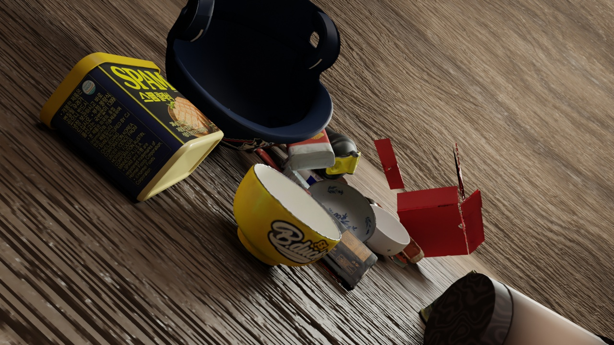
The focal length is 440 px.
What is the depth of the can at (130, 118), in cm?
40.6
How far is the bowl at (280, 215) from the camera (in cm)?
45.5
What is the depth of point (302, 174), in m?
0.839
